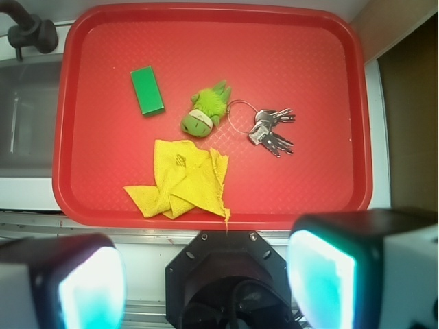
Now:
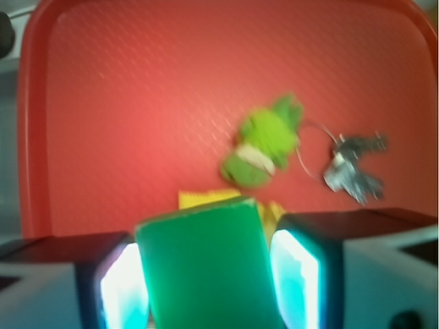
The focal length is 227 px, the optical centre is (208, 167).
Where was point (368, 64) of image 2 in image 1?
[284, 65]
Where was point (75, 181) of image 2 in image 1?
[91, 131]
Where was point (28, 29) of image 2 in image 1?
[69, 35]
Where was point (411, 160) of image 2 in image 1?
[314, 129]
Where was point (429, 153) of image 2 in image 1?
[331, 126]
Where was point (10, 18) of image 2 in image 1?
[55, 26]
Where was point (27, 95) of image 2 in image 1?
[66, 75]
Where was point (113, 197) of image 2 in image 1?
[114, 141]
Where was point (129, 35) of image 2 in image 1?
[133, 44]
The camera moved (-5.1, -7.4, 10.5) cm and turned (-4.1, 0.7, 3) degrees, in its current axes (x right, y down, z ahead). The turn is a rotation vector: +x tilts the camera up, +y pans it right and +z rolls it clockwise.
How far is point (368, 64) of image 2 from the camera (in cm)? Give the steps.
In image 1: (284, 65)
Lens distortion: too large to triangulate
Depth ≈ 19.2 cm
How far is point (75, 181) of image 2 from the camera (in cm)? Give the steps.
In image 1: (91, 131)
Lens distortion: small
Without the rotation = (91, 131) rotated by (4.1, -0.7, -3) degrees = (84, 120)
Disparity in y = 120 − 181 = -61 px
Pixels from centre = 120 − 167 = -47 px
Depth = (focal length × move down − pixels from centre × move ahead) ÷ disparity = (227 × (-7.4) − (-47) × 10.5) ÷ (-61) = (-1679.8 − (-493.5)) ÷ (-61) = -1186.3 ÷ (-61) = 19.4 cm
